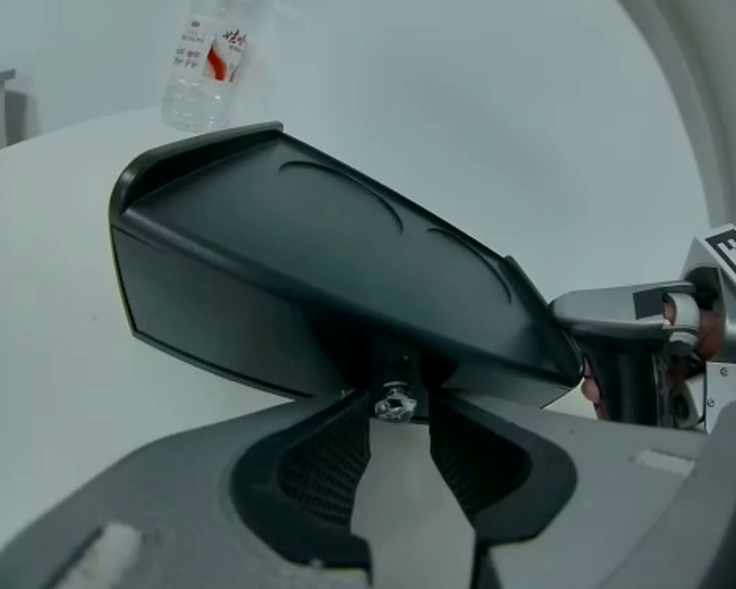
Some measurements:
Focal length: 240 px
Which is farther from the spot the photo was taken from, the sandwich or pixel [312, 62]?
I don't see any sandwich in this image.
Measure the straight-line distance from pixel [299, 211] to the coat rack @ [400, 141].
I don't see a coat rack.
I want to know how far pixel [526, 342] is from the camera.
11.2 cm from the camera.
